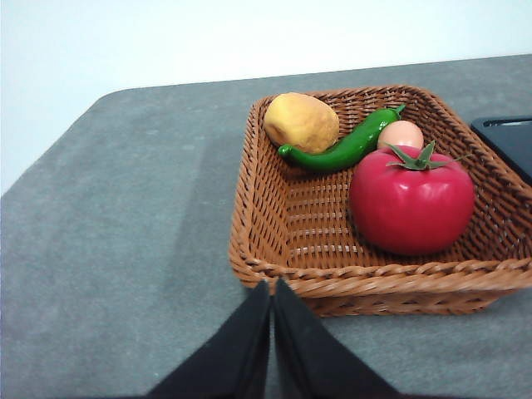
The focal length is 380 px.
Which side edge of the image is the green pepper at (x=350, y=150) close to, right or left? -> Right
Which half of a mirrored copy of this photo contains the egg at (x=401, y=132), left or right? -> Left
